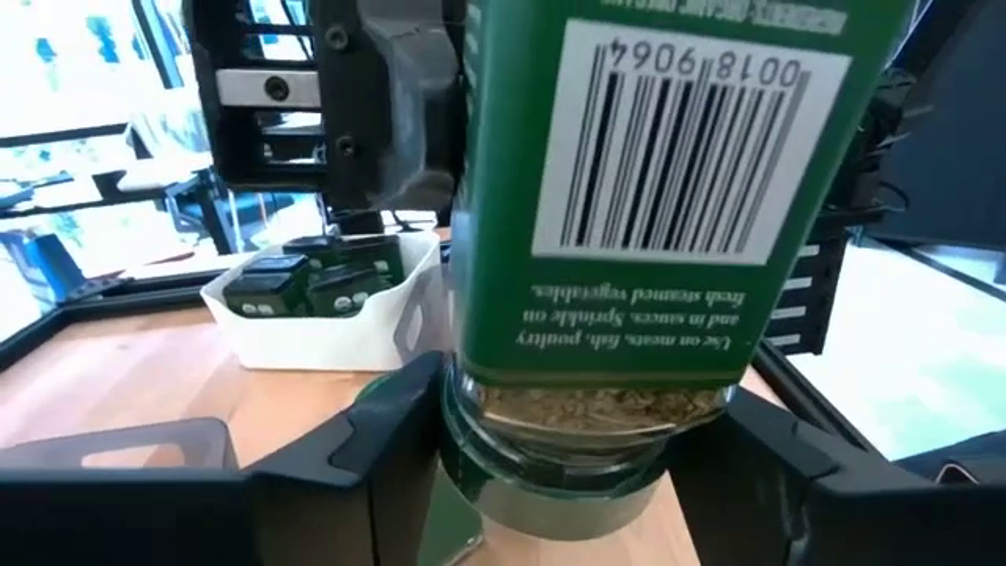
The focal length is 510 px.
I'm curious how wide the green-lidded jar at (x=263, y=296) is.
0.038 metres
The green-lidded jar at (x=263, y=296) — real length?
0.069 metres
